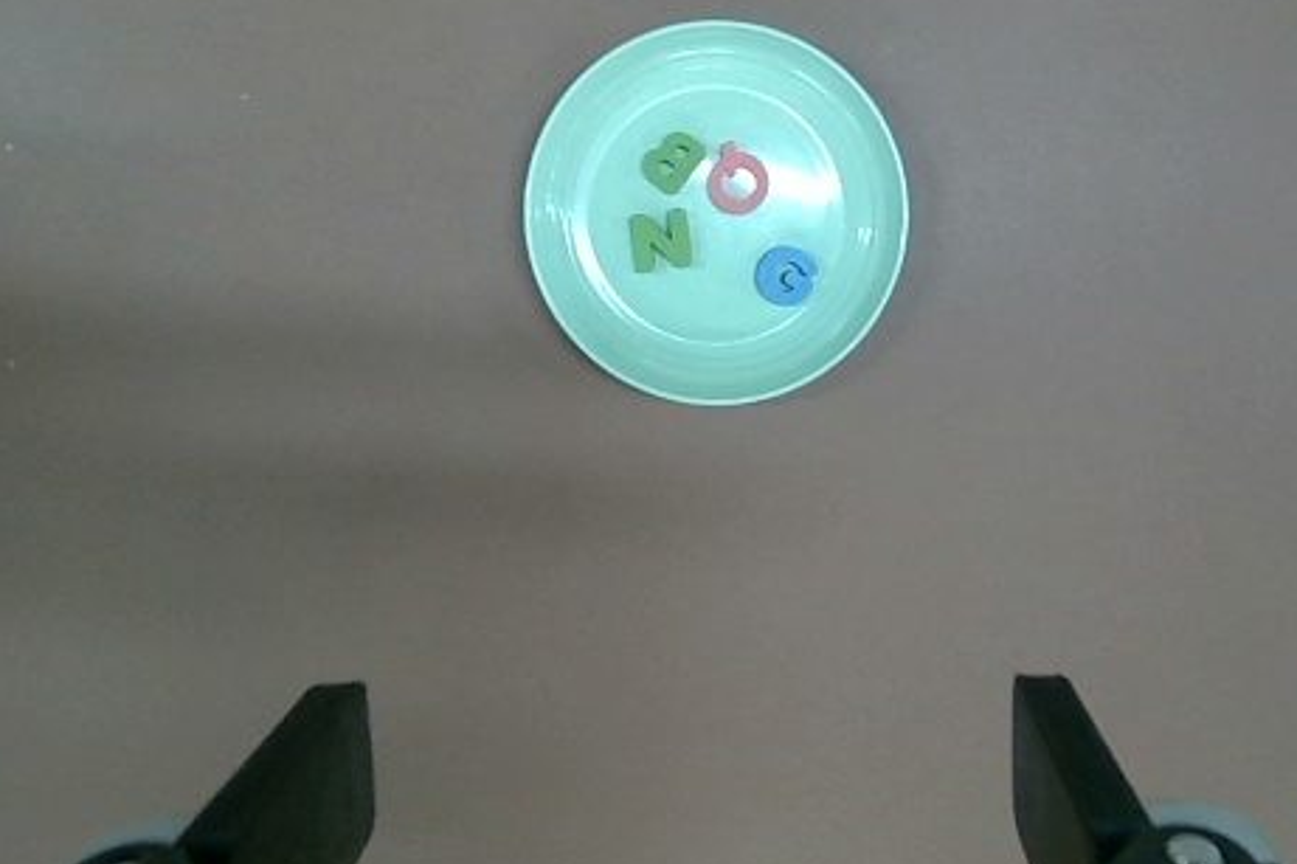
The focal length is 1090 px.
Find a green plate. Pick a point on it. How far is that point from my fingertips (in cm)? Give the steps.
Where the fingertips would meet: pixel (691, 696), depth ≈ 16.4 cm
Green plate: pixel (716, 184), depth ≈ 57.9 cm
Forward = object depth − fingertip depth = 57.9 − 16.4 = 41.5 cm
Right of the fingertips ≈ -1.4 cm
Down from the fingertips ≈ -12.1 cm
Total distance = √(forward² + right² + down²) = √(41.5² + (-1.4)² + (-12.1)²) = 43.3 cm
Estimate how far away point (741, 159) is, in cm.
57.9
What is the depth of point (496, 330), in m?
0.58
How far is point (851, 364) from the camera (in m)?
0.59
